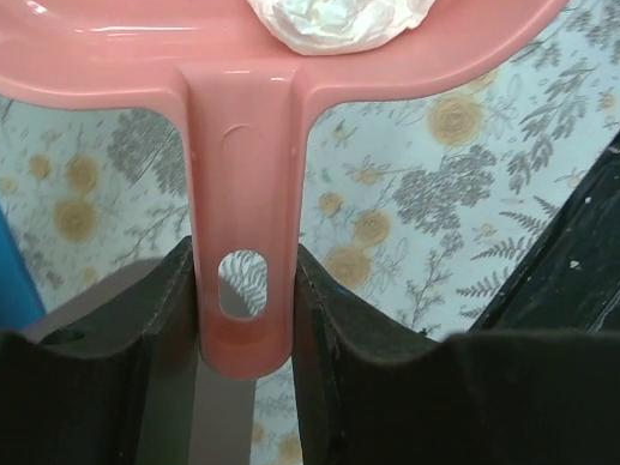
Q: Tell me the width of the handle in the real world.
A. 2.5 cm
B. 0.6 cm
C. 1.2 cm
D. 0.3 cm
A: A. 2.5 cm
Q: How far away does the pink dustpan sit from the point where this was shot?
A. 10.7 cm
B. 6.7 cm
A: A. 10.7 cm
